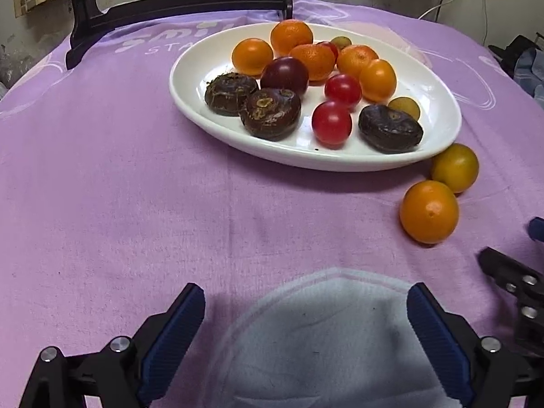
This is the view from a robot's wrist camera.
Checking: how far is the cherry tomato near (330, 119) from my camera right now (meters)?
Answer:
0.175 m, roughly.
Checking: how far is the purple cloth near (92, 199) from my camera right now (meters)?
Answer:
0.150 m, roughly.
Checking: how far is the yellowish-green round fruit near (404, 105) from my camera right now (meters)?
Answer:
0.208 m, roughly.
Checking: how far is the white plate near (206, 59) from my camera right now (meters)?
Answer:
0.232 m, roughly.
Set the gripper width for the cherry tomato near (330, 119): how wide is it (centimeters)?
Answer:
2.7 cm or so.
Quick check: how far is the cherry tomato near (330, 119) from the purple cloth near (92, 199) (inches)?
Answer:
They're about 6.7 in apart.
